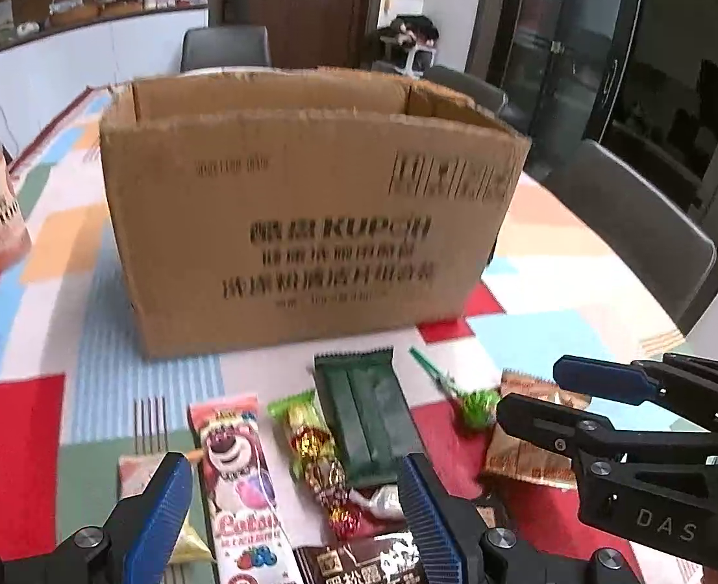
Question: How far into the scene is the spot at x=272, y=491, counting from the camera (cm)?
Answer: 17.5 centimetres

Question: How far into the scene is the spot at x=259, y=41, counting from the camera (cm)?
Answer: 147.6 centimetres

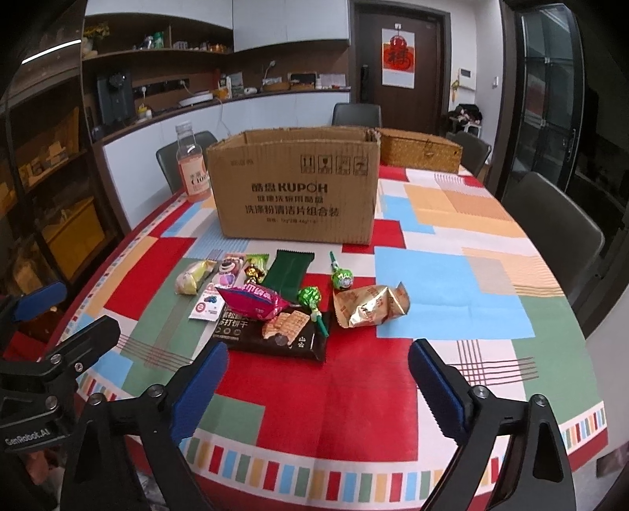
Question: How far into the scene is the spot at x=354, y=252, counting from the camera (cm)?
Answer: 34.2 centimetres

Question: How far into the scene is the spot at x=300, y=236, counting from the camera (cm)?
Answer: 35.0 centimetres

